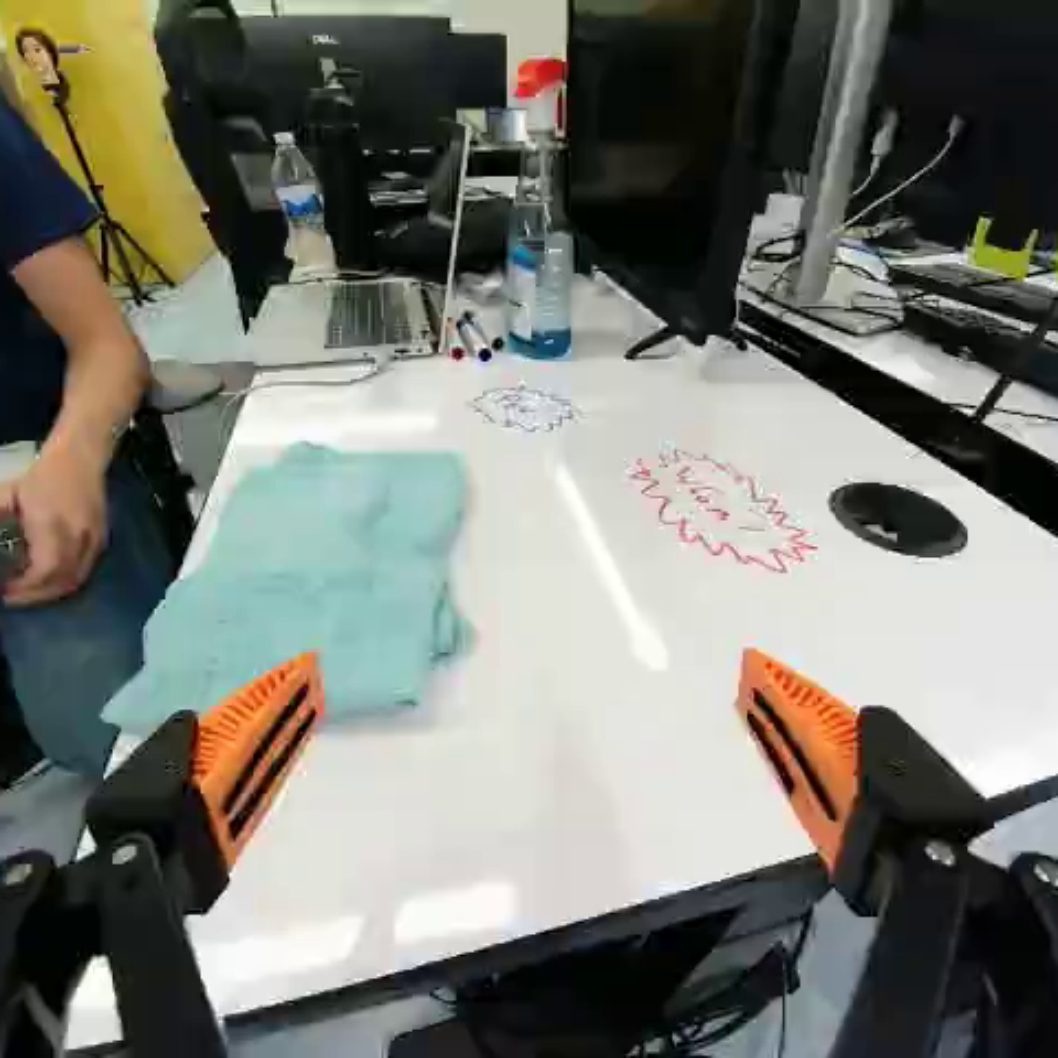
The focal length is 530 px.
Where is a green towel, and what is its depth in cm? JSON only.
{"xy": [325, 563], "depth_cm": 32.2}
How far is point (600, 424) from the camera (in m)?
0.502
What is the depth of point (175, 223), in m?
3.471
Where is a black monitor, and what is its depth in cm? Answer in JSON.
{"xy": [666, 168], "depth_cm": 54.1}
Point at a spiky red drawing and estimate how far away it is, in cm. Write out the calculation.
Pixel: (721, 508)
Edges: (627, 470), (816, 549)
Apparent size = sqrt((816 - 627)**2 + (549 - 470)**2) = 205 px
True size ~ 15.1 cm
Distance from the camera = focal length * true size / apparent size = 530 * 15.1 / 205 = 39.0 cm
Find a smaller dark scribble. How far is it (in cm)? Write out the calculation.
Pixel: (527, 406)
Edges: (472, 407), (571, 407)
Apparent size = 571 - 472 = 99 px
True size ~ 9.9 cm
Distance from the camera = focal length * true size / apparent size = 530 * 9.9 / 99 = 53.0 cm
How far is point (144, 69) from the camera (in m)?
2.932
